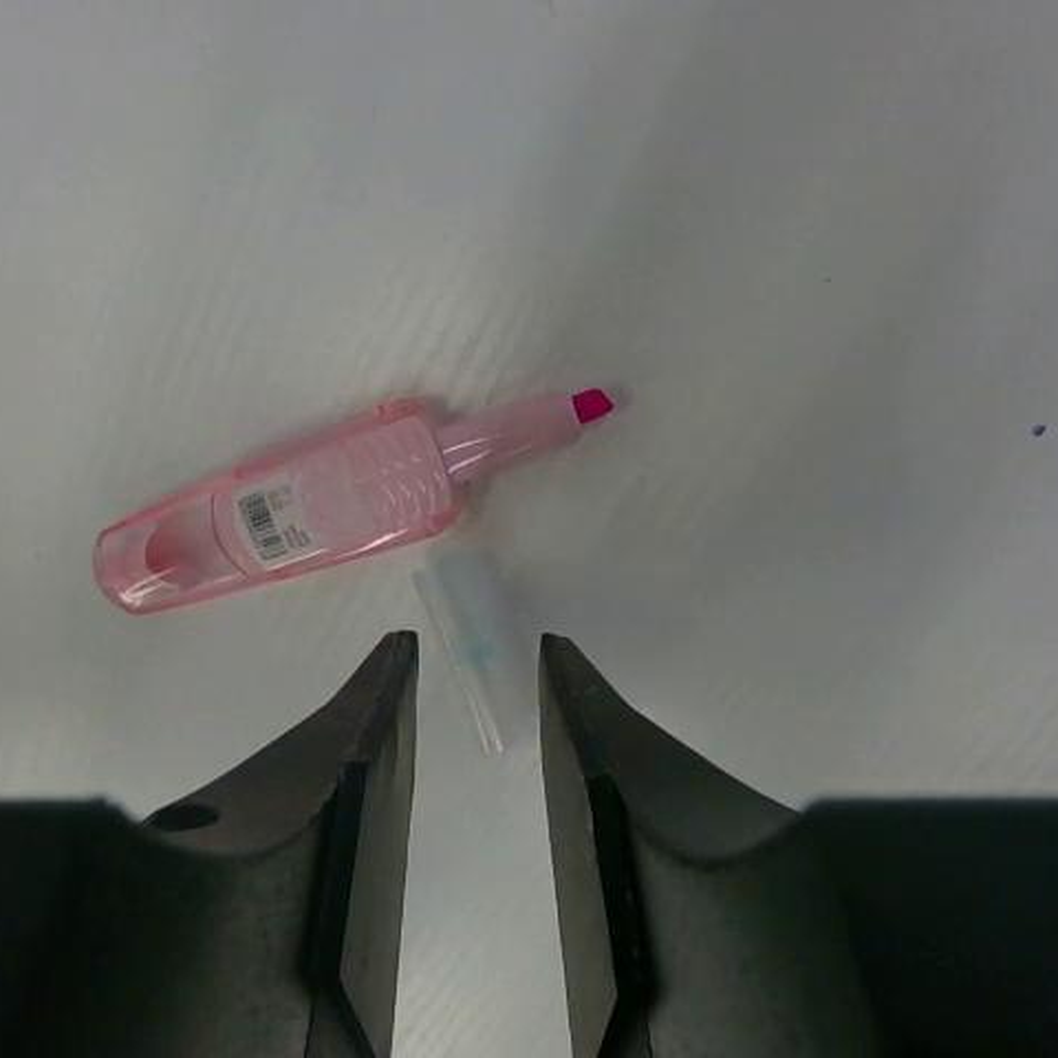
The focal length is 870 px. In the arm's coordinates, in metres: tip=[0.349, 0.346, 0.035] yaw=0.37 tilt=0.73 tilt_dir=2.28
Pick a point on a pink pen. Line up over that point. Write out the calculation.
Pink pen: at (369, 486)
Going straight down, the gripper lands at: (512, 615)
Error right in the picture ≈ -0.024 m
Error up in the picture ≈ 0.027 m
Picture right, in the arm's axes = (cos(yaw), sin(yaw)) = (cos(0.37), sin(0.37)) = (0.932, 0.362)
Picture up, in the arm's axes = (-sin(yaw), cos(yaw)) = (-0.362, 0.932)
Move = error right * picture right + error up * picture up = -0.024 * (0.932, 0.362) + 0.027 * (-0.362, 0.932) = (-0.032, 0.016) m
Goal = tip + move = (0.349, 0.346) + (-0.032, 0.016) = (0.317, 0.362) m
Distance to move = sqrt((-0.032)^2 + 0.016^2) = 0.036 m
Lined up before the move (within 0.02 m)? 0.036 >= 0.02, so no
